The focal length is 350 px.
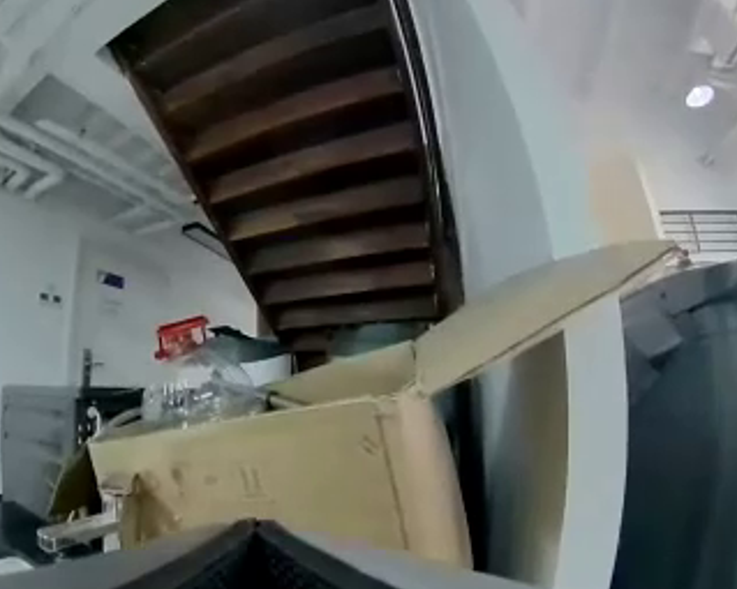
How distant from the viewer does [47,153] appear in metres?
1.535

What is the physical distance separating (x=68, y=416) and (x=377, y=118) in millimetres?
1721

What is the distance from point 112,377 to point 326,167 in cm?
227.7

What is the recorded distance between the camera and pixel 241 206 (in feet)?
6.422

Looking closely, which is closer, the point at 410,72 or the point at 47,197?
the point at 410,72

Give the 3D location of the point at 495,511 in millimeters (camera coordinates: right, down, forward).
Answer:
(470, 703, 1072)

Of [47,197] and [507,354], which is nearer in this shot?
[507,354]

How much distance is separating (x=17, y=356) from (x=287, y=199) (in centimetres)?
203.4

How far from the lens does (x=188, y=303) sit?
10.664 feet

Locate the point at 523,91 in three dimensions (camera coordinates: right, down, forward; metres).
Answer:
(0.298, -0.372, 0.628)

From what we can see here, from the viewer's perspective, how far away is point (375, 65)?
151.0 cm

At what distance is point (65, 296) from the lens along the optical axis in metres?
1.930

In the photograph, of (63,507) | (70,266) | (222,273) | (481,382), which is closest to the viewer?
(63,507)

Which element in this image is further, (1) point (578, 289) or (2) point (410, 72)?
(2) point (410, 72)

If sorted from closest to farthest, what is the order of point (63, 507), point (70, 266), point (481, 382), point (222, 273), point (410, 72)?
point (63, 507) → point (410, 72) → point (481, 382) → point (70, 266) → point (222, 273)

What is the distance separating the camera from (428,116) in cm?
181.1

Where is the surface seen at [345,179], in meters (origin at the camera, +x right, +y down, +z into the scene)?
(-0.104, -0.603, 1.842)

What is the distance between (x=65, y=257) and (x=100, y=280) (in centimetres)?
36.2

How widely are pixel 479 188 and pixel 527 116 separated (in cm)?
60.6

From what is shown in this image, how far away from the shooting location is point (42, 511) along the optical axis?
53.5 cm

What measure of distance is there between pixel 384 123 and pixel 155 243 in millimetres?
2466

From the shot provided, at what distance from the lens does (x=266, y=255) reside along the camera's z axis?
216.8 cm

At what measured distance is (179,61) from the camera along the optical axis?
1.367 meters
